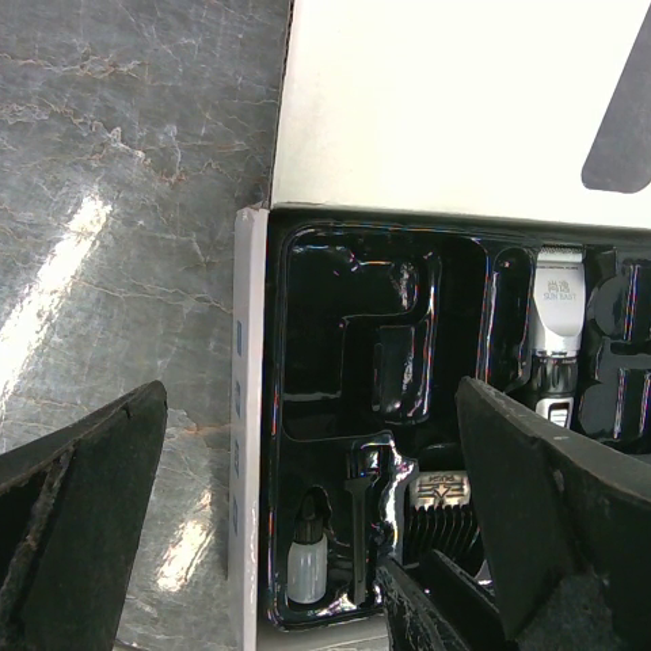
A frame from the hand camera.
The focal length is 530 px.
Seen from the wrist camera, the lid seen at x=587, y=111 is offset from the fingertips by 119 millimeters to the right.
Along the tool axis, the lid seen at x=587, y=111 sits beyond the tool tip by 136 millimeters.
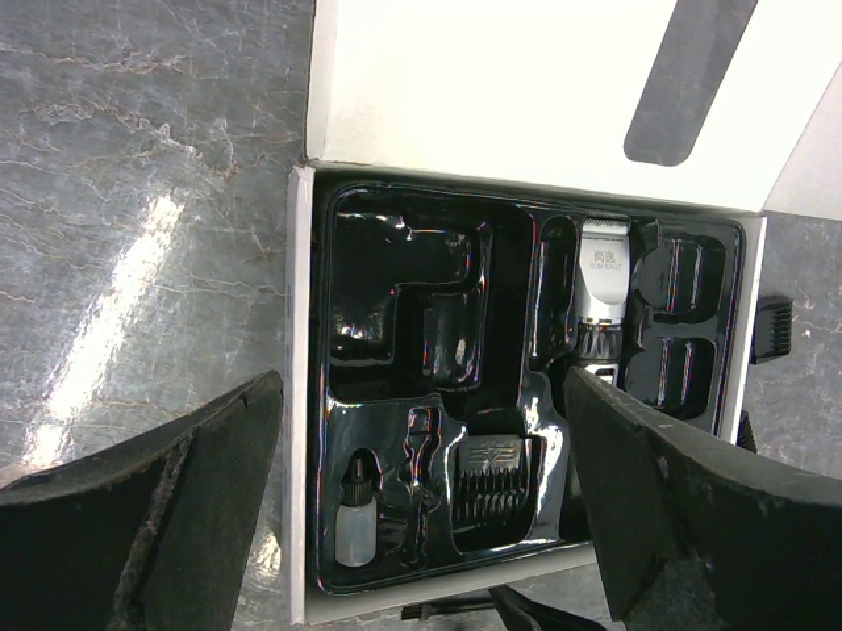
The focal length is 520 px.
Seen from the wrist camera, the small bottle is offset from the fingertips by 31 millimeters to the left.
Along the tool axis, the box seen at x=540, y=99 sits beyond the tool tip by 130 millimeters.
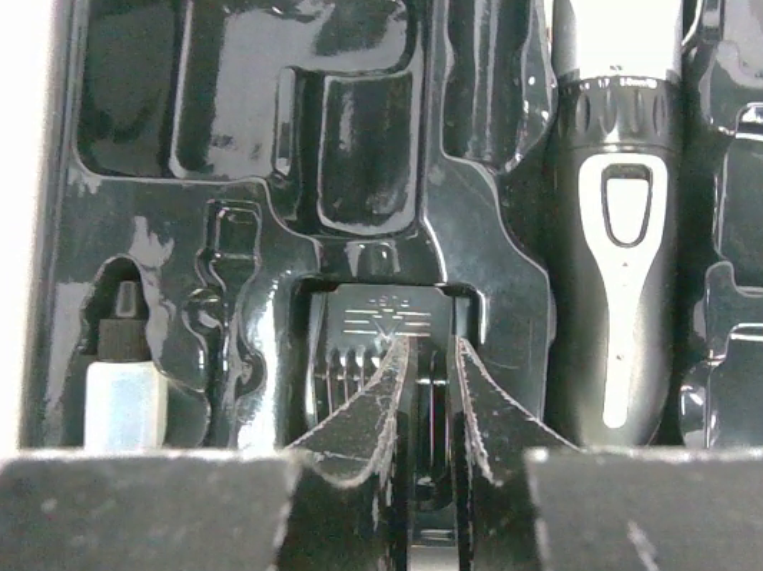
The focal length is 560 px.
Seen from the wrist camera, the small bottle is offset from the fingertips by 85 millimeters to the left.
